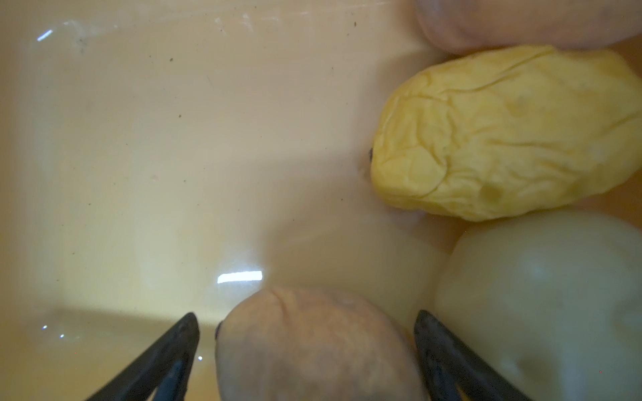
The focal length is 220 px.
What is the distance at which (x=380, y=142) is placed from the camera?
0.287 ft

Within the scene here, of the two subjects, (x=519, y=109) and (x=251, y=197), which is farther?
(x=251, y=197)

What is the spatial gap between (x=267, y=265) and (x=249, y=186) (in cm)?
4.5

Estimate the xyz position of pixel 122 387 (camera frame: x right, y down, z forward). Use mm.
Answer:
(-50, 48, 61)

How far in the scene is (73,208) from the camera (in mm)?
152

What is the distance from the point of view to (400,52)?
0.118 meters

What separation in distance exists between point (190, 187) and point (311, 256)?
0.276 feet

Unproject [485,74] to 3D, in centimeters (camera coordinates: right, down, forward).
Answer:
(5.6, -3.7, 7.1)

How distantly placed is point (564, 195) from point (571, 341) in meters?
0.040

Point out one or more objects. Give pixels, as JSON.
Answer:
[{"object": "orange-brown potato", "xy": [312, 354]}]

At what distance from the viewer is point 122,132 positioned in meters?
0.146

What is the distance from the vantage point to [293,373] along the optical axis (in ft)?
0.242

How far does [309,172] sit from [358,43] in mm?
71

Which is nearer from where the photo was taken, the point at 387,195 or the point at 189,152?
the point at 387,195

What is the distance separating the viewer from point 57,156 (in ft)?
0.501

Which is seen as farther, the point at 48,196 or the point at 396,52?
the point at 48,196

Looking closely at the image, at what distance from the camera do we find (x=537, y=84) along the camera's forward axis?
0.067m

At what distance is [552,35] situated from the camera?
0.069 m
